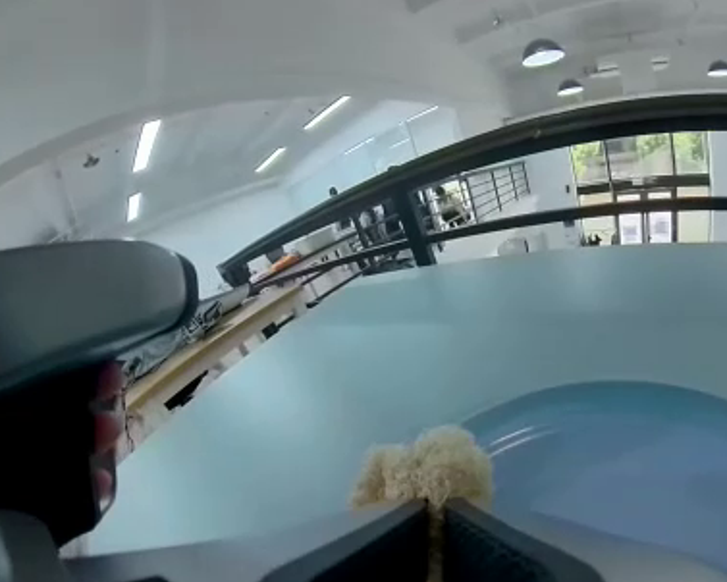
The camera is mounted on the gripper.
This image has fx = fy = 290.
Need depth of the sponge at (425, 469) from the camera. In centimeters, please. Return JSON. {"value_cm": 10.2}
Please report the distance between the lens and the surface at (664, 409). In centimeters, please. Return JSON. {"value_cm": 9.8}
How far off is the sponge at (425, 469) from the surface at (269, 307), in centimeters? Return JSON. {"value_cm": 115.4}
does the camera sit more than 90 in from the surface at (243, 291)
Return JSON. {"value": false}
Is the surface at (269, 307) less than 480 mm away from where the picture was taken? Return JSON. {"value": false}
